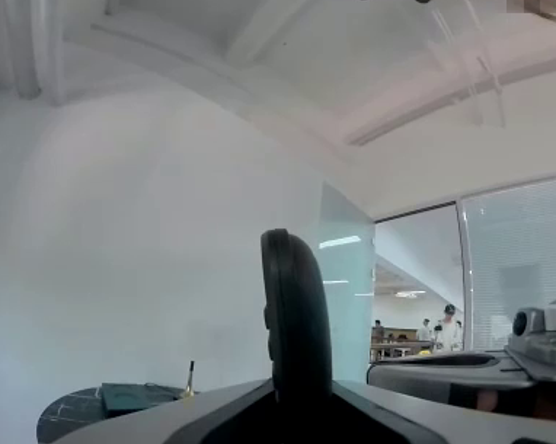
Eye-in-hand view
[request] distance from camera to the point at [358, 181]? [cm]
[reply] ~278.6 cm.
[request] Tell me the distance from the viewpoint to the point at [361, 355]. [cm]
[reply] ~163.6 cm.
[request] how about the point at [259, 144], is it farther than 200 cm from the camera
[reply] No.
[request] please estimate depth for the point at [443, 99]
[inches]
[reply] ~74.5 in.
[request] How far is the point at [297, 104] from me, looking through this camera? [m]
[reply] ~2.318 m.
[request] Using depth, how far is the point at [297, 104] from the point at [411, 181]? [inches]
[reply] ~60.0 in.
